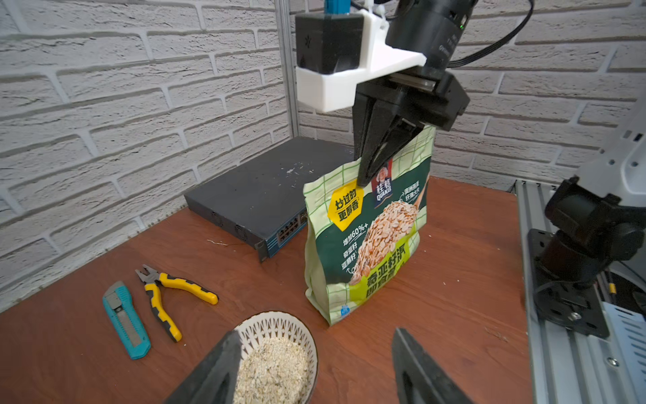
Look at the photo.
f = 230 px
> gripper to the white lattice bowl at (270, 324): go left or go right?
left
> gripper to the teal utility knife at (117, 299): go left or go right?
left
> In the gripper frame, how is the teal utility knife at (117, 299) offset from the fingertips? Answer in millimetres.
left 322mm, down 198mm, forward 201mm
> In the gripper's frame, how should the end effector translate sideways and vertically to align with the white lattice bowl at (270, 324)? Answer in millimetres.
left 60mm, down 164mm
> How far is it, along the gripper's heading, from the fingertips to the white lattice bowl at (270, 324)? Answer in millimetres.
131mm
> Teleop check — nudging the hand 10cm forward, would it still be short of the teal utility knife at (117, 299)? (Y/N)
Y
